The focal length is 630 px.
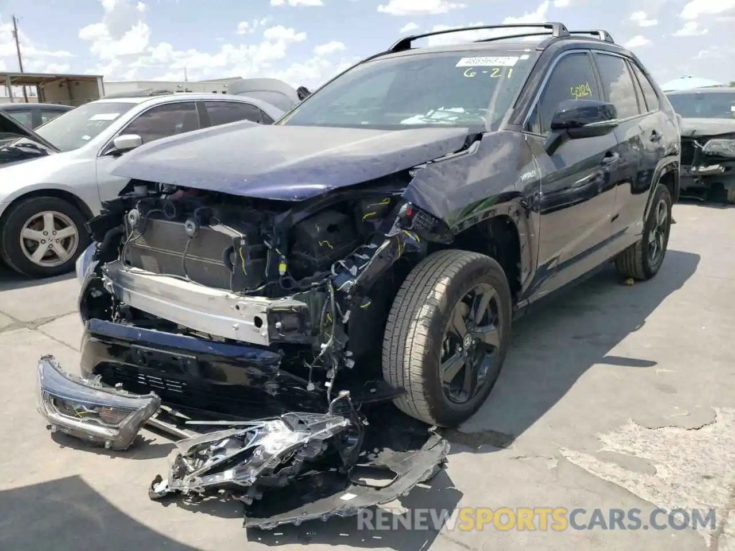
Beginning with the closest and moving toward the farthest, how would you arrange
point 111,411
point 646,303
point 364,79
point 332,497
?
point 332,497 < point 111,411 < point 364,79 < point 646,303

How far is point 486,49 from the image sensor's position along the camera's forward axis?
12.4 feet

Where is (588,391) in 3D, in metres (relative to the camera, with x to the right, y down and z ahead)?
(1.23, 0.64, 3.50)

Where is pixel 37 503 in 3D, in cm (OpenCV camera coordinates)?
(-136, 94, 260)

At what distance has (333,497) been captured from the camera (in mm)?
2338

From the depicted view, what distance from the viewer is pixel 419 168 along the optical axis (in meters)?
2.76

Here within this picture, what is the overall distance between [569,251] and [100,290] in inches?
105

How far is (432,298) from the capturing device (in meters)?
2.72

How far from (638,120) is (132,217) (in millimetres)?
3674

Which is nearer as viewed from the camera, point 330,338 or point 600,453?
point 330,338

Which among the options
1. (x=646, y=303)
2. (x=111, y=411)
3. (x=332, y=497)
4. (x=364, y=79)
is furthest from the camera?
(x=646, y=303)

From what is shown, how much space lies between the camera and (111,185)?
20.3 feet

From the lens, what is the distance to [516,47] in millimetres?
3736

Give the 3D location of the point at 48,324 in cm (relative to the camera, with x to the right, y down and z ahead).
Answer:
(-236, 36, 466)

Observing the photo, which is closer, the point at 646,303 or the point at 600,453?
the point at 600,453

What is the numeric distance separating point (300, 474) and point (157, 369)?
0.82 m

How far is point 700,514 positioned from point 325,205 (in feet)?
6.32

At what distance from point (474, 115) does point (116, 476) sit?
2.50 metres

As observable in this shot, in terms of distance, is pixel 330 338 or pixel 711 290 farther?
pixel 711 290

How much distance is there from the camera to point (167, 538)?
2.36m

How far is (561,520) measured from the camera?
2.45 m

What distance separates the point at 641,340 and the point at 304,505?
2.84 m

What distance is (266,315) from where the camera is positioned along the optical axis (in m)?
2.40
